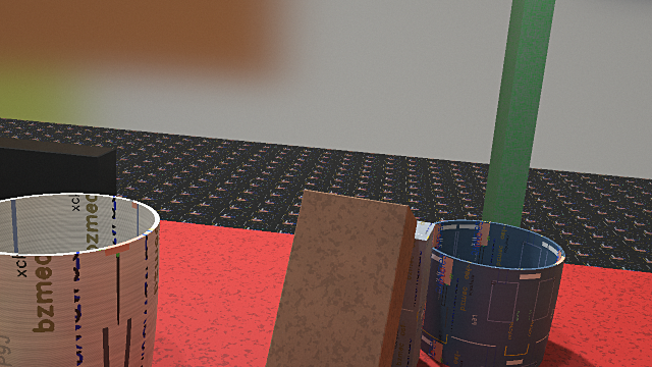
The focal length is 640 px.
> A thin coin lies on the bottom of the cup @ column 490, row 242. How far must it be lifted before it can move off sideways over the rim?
roughly 6.6 centimetres
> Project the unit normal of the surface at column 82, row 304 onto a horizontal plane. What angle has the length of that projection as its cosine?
roughly 1 deg
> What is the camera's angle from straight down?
roughly 75 deg
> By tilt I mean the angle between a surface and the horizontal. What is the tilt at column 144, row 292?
roughly 89 deg
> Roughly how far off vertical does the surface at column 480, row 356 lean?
roughly 3 deg
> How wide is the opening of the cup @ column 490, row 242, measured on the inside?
roughly 8.4 centimetres
